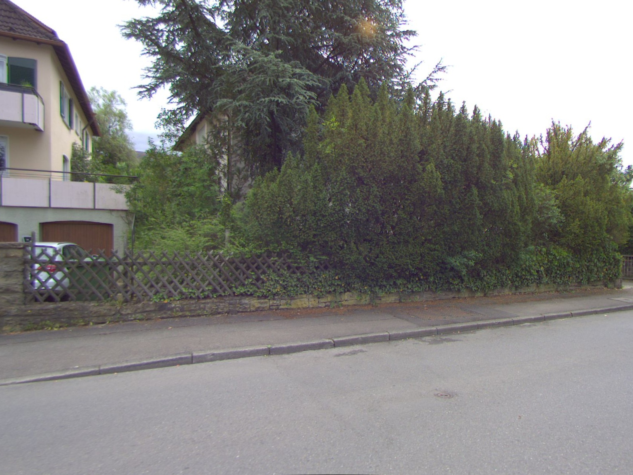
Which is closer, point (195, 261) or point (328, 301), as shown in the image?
point (195, 261)

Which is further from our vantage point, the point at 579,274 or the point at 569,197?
the point at 579,274

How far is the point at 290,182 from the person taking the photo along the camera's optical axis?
746cm

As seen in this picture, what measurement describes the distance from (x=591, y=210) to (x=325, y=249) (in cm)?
868

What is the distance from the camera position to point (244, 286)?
7235 millimetres

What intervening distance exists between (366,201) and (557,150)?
29.0 feet

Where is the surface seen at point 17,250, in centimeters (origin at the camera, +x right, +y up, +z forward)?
(-453, -19, 616)

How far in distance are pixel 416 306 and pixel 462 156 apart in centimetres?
323

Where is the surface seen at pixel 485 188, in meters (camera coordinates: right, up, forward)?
(3.81, 1.06, 8.61)

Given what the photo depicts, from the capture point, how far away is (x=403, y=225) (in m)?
8.01

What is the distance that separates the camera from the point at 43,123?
48.7ft

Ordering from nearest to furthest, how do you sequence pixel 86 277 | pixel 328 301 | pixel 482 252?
1. pixel 86 277
2. pixel 328 301
3. pixel 482 252

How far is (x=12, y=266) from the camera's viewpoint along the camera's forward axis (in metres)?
5.97

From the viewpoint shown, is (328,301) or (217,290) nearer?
(217,290)

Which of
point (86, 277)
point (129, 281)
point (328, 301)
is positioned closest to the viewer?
point (86, 277)

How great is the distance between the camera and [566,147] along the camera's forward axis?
40.0 ft

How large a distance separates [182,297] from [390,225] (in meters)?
4.22

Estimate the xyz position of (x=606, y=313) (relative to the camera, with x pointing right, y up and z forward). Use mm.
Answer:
(6437, -1622, 8318)

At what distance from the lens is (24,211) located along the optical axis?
13.5m

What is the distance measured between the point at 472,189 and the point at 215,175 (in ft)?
21.4

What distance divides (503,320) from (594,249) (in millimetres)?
7178

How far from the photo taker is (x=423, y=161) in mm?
7714

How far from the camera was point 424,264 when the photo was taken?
8.65 metres
